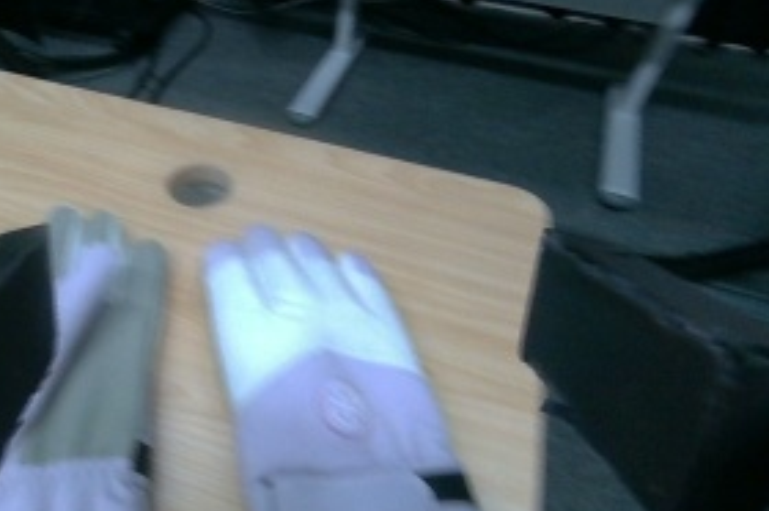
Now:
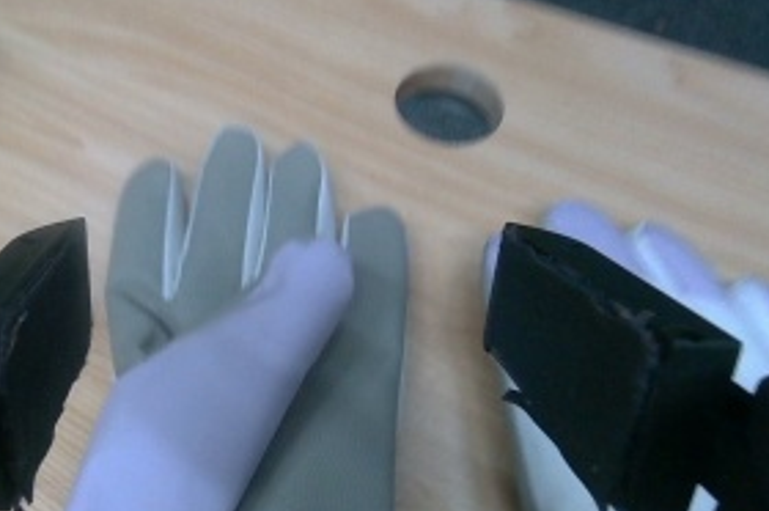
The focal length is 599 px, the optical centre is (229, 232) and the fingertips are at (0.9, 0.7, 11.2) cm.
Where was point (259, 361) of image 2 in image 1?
[65, 308]
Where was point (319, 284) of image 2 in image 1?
[100, 265]
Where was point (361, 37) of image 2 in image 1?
[148, 153]
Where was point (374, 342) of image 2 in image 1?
[140, 303]
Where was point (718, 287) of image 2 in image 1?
[327, 256]
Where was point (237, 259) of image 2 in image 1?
[60, 267]
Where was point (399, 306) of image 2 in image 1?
[158, 288]
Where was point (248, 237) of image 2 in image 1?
[65, 256]
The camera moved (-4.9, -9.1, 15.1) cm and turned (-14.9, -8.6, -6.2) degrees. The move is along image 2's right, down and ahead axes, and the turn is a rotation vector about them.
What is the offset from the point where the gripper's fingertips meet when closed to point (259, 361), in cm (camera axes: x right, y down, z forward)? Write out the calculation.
Same point in image 1: (65, 308)
Lens distortion: small
Corrected for the turn = (65, 308) rotated by (14.9, 8.6, 6.2) degrees = (160, 138)
Parallax in y = 138 - 361 = -223 px
Pixels from centre = 138 - 232 = -94 px
Depth = (focal length * move down - pixels from centre * move ahead) / parallax = (599 * (-9.1) - (-94) * 15.1) / (-223) = (-5450.9 - (-1419.4)) / (-223) = -4031.5 / (-223) = 18.1 cm
Right of the camera = (x - centre x) * depth / focal length = (259 - 229) * 18.1 / 599 = 0.9 cm
Down from the camera = (y - centre y) * depth / focal length = (361 - 232) * 18.1 / 599 = 3.9 cm
From the fingertips = (right, down, depth) - fingertips = (0.9, 3.9, 18.1) - (0.9, 0.7, 11.2) = (0.0, 3.2, 6.9) cm
Between the fingers? no
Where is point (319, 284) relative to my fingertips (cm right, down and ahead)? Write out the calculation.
Same point in image 1: (100, 265)
Lens distortion: small
Corrected for the turn = (100, 265) rotated by (14.9, 8.6, 6.2) degrees = (196, 99)
Parallax in y = 99 - 284 = -185 px
Pixels from centre = 99 - 232 = -133 px
Depth = (focal length * move down - pixels from centre * move ahead) / parallax = (599 * (-9.1) - (-133) * 15.1) / (-185) = (-5450.9 - (-2008.3)) / (-185) = -3442.6 / (-185) = 18.6 cm
Right of the camera = (x - centre x) * depth / focal length = (319 - 229) * 18.6 / 599 = 2.8 cm
Down from the camera = (y - centre y) * depth / focal length = (284 - 232) * 18.6 / 599 = 1.6 cm
From the fingertips = (right, down, depth) - fingertips = (2.8, 1.6, 18.6) - (0.9, 0.7, 11.2) = (1.9, 0.9, 7.4) cm
Between the fingers? no
